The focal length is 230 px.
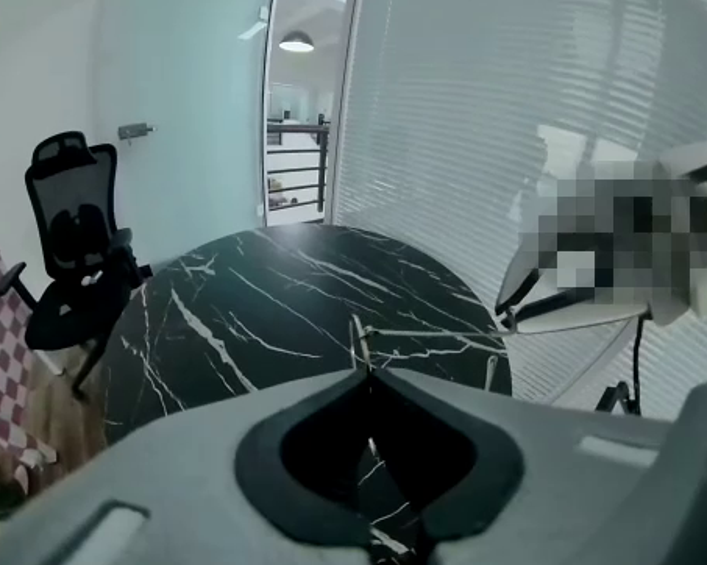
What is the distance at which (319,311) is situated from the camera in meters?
0.47

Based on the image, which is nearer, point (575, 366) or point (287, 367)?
point (287, 367)

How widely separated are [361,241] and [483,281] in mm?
395

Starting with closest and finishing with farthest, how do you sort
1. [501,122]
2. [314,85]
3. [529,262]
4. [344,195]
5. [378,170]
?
[529,262] < [501,122] < [378,170] < [344,195] < [314,85]

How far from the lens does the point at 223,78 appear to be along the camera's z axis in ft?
3.56

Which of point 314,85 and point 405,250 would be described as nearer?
point 405,250

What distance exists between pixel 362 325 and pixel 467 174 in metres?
0.50

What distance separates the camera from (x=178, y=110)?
3.380 ft

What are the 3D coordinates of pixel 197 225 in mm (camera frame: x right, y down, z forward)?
(-1133, -387, 1505)

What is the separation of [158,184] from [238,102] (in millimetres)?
757

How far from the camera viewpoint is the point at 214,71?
102.0 centimetres

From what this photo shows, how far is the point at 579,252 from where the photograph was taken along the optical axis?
4.72 inches

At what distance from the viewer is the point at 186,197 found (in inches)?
53.41

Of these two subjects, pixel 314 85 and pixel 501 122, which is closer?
pixel 501 122

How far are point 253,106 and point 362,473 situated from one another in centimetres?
194.4

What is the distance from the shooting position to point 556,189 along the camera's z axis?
0.41 meters

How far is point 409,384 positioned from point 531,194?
0.61 metres

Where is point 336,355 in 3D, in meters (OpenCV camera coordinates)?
(-0.030, 0.124, 0.395)

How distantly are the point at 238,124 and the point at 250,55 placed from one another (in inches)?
19.30

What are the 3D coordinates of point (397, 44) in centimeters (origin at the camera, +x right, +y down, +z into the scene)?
(12.9, -75.8, 52.1)

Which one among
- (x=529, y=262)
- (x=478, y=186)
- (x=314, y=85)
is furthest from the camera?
(x=314, y=85)

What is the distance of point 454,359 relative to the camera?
40.1 cm

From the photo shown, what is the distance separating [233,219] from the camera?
167.4cm
